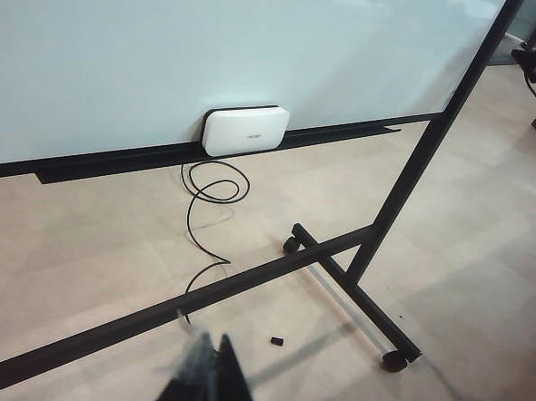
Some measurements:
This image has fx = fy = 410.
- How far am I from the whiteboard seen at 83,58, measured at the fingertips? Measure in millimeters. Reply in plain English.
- The whiteboard seen at 83,58 lies roughly 381 mm from the fingertips.
